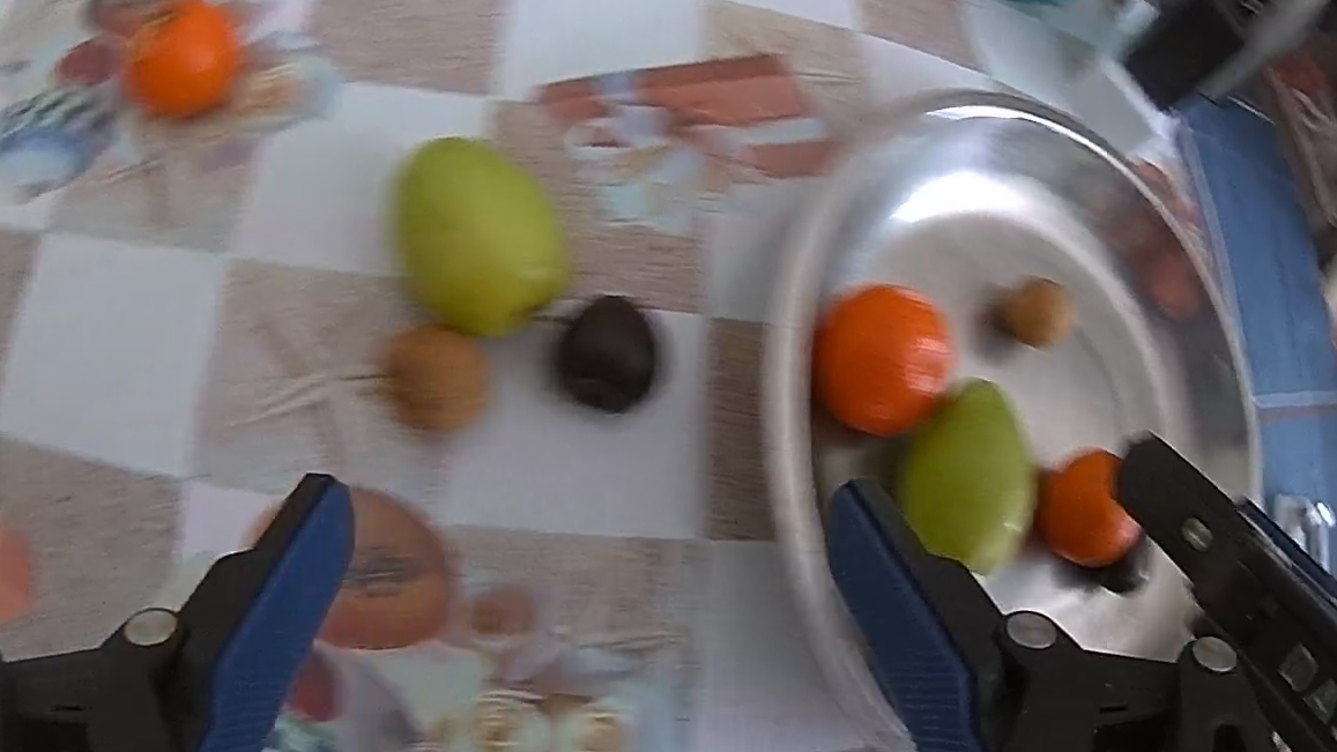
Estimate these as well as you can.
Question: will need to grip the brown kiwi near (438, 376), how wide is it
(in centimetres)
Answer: 2.7 centimetres.

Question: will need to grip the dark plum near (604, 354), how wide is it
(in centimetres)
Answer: 2.6 centimetres.

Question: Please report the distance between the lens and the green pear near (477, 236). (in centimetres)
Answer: 15.5 centimetres.

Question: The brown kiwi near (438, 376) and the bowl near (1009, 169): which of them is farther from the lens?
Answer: The bowl.

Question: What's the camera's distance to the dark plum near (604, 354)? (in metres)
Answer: 0.165 metres.

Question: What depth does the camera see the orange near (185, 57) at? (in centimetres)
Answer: 16.8 centimetres.

